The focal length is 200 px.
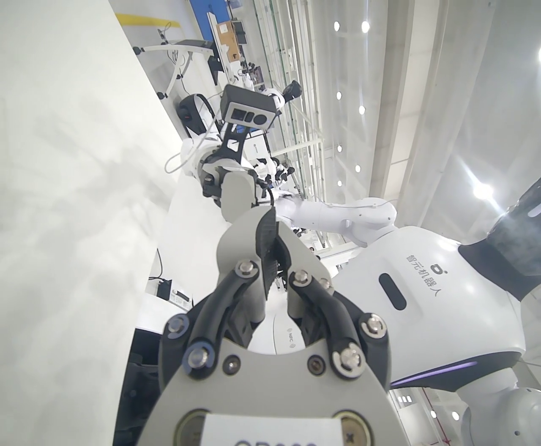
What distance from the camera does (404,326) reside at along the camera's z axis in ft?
1.032

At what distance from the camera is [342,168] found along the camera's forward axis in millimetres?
5691

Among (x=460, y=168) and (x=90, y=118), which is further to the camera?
(x=460, y=168)

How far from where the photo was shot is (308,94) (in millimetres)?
5009

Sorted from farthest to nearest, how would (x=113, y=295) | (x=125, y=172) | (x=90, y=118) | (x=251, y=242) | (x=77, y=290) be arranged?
1. (x=125, y=172)
2. (x=90, y=118)
3. (x=113, y=295)
4. (x=77, y=290)
5. (x=251, y=242)

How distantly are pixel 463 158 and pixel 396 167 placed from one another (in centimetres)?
128.4

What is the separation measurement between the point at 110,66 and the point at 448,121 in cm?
399.4

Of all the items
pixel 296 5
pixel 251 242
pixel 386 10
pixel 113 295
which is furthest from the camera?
pixel 296 5

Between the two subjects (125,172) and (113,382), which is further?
(125,172)

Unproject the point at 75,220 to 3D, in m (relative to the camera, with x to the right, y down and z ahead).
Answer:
(-0.246, -0.003, 0.235)

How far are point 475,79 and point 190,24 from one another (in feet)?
15.685

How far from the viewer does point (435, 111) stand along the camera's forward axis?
9.779 ft

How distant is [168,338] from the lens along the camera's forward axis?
0.068 m

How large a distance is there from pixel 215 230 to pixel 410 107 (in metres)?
3.688

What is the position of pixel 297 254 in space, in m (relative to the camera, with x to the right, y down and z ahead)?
(0.011, 0.016, 0.102)

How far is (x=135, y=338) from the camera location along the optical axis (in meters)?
0.596

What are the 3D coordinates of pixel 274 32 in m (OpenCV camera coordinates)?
(-0.037, -4.229, 4.269)

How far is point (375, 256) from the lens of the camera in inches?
16.29

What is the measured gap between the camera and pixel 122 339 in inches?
10.01

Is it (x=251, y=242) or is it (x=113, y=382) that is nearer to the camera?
(x=251, y=242)

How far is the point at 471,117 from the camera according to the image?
2.511 m

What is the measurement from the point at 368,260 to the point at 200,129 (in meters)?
2.488

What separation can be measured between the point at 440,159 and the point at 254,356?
13.958 feet
